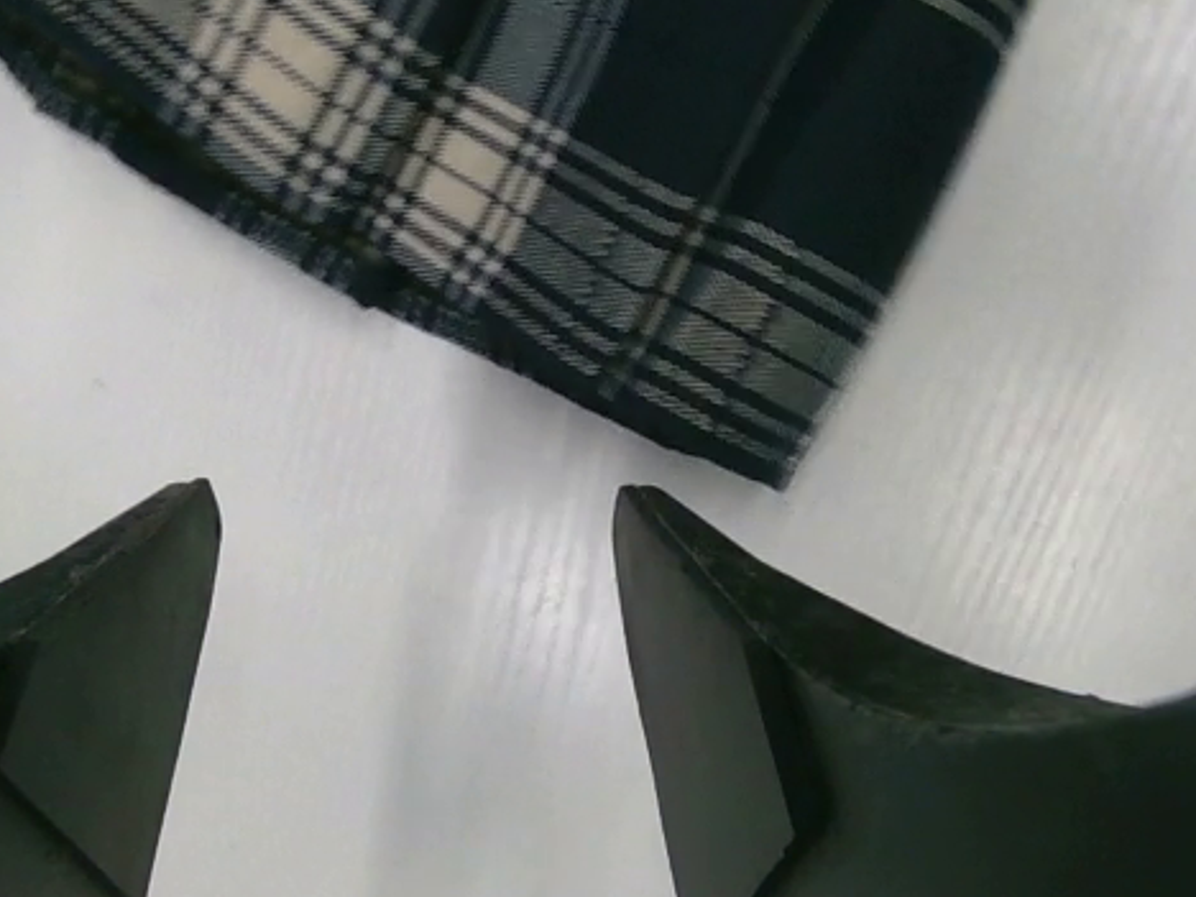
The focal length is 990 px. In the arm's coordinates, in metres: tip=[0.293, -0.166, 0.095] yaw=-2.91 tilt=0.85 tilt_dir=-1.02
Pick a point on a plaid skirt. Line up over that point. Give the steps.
Plaid skirt: pixel (599, 47)
Going straight down, the gripper lands at: (558, 416)
Gap right in the image ≈ 0.013 m
Gap up in the image ≈ 0.079 m
Image right, in the arm's axes = (cos(yaw), sin(yaw)) = (cos(-2.91), sin(-2.91)) = (-0.973, -0.230)
Image up, in the arm's axes = (-sin(yaw), cos(yaw)) = (0.230, -0.973)
Move = gap right * image right + gap up * image up = 0.013 * (-0.973, -0.230) + 0.079 * (0.230, -0.973) = (0.006, -0.080) m
Target = tip + move = (0.293, -0.166) + (0.006, -0.080) = (0.299, -0.246) m
Distance to move = sqrt(0.006^2 + (-0.080)^2) = 0.080 m
Already lined up (within 0.02 m)? 0.080 >= 0.02, so no
